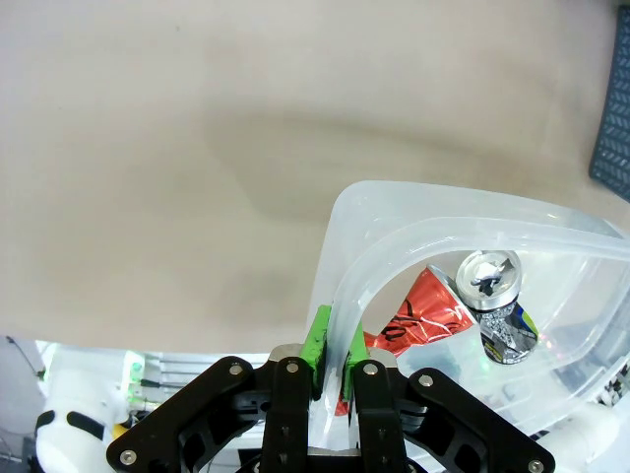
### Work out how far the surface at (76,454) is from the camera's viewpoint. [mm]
315 millimetres

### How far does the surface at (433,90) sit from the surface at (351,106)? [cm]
8.3 centimetres

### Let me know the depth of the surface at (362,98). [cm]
29.2 centimetres

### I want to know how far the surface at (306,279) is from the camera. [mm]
370 millimetres

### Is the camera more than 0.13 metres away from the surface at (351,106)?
yes

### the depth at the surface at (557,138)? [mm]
361 millimetres

